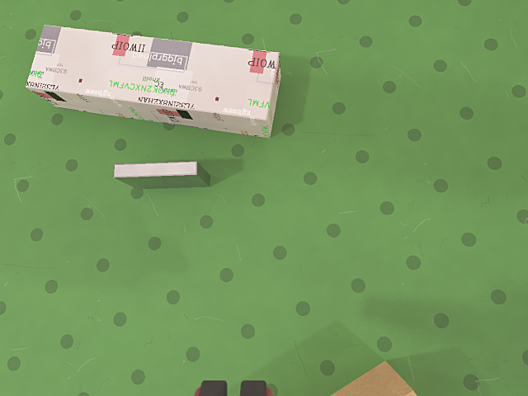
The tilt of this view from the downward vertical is 11 degrees.
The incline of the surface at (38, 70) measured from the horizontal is 0 degrees.
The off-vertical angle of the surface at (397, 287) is 90 degrees.
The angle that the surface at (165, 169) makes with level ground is 0 degrees.
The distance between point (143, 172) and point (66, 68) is 4.1 inches.
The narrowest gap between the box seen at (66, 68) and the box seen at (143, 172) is 1.4 inches.
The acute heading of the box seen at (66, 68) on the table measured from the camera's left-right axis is 10 degrees.
